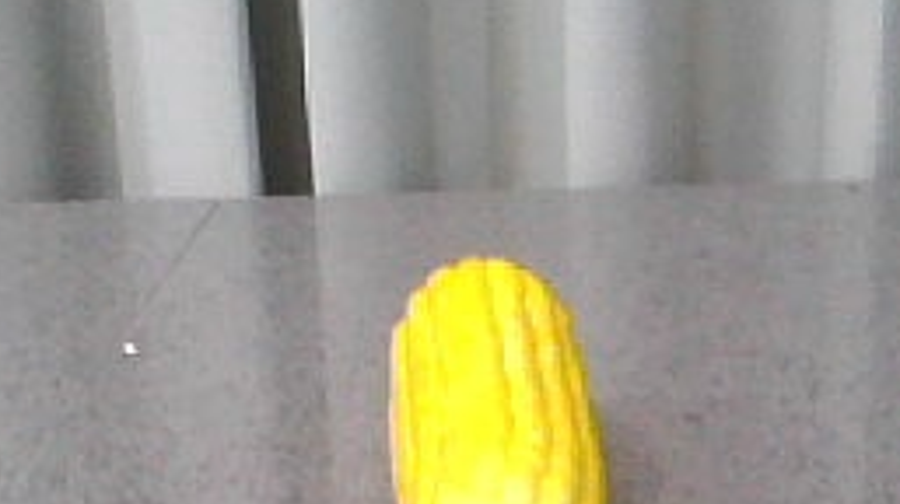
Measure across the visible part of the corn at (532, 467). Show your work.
Physical size: about 4.7 cm
Edge pixels: (393, 467), (607, 467)
Apparent size = 607 - 393 = 214 px
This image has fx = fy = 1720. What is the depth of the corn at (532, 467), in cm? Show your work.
Depth = focal length * physical size / apparent size = 1720 * 4.7 / 214 = 37.8 cm
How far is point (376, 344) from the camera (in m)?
0.565
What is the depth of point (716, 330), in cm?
56.2
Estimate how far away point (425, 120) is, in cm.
75.4
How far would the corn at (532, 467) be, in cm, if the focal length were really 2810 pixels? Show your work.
Depth = focal length * physical size / apparent size = 2810 * 4.7 / 214 = 61.7 cm
